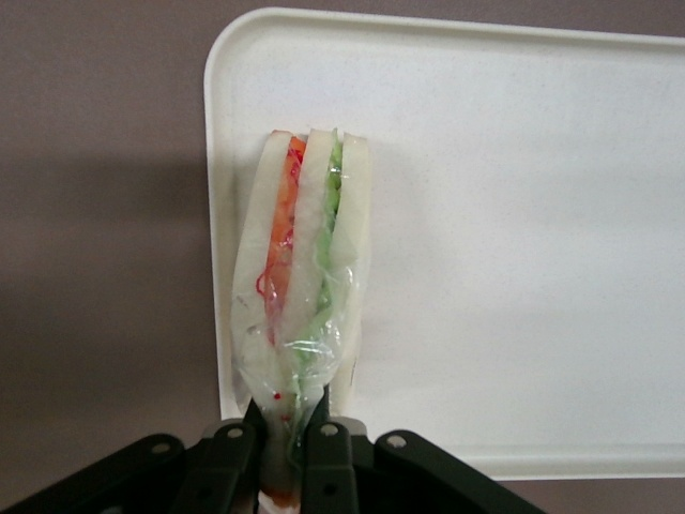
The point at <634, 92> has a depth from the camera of 218 millimeters.
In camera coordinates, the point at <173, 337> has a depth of 244 millimeters.
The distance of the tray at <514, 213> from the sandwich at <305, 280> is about 151 millimeters.
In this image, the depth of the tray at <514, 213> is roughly 234 millimeters.
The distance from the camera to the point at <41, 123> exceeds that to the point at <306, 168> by 44 millimeters.
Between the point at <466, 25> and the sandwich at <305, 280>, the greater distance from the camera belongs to the point at <466, 25>.
